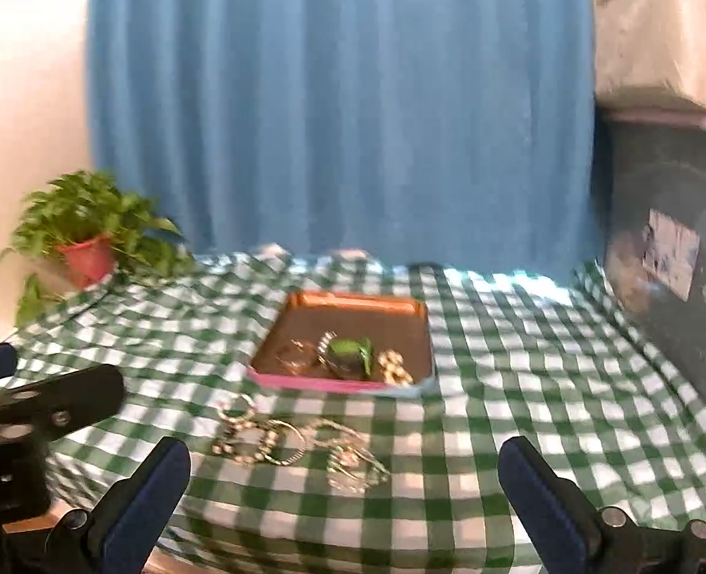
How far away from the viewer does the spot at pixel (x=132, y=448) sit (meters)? 0.349
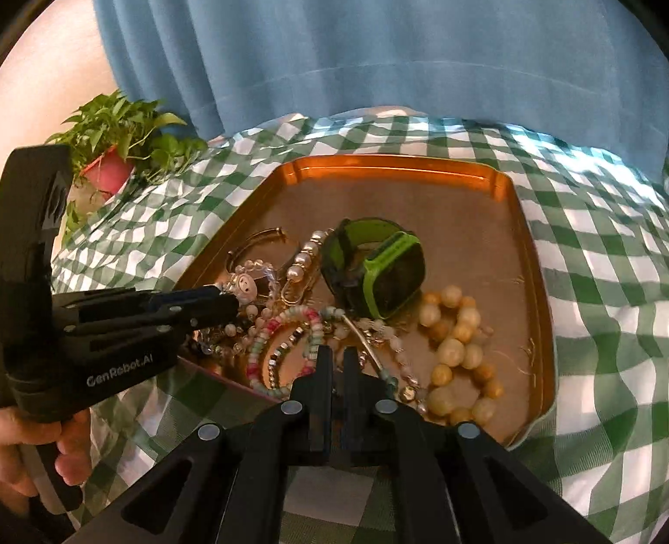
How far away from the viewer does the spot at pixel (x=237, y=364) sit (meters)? 0.147
